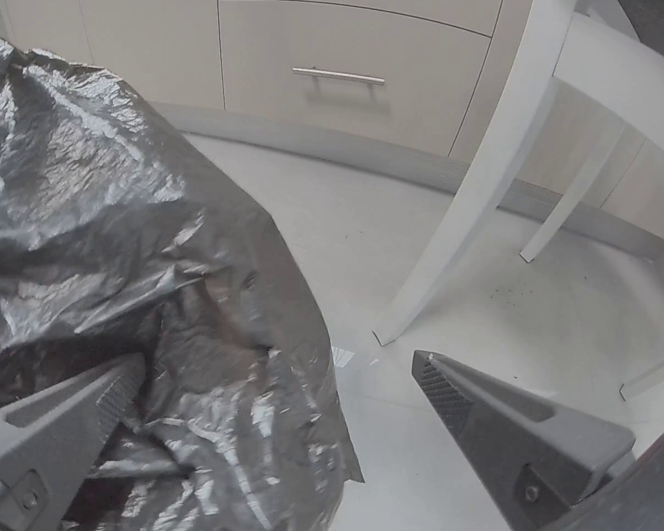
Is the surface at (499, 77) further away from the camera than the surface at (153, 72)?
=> No
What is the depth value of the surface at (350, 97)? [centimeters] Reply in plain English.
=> The surface at (350, 97) appears at a camera distance of 44.9 centimetres.
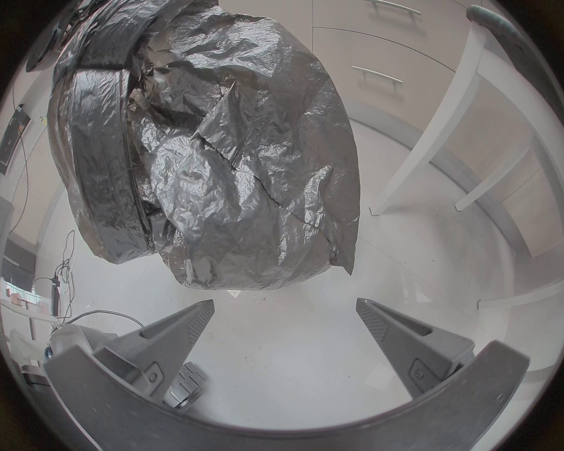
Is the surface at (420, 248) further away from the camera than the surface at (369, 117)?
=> No
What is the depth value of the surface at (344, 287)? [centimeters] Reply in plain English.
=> The surface at (344, 287) appears at a camera distance of 29.3 centimetres.
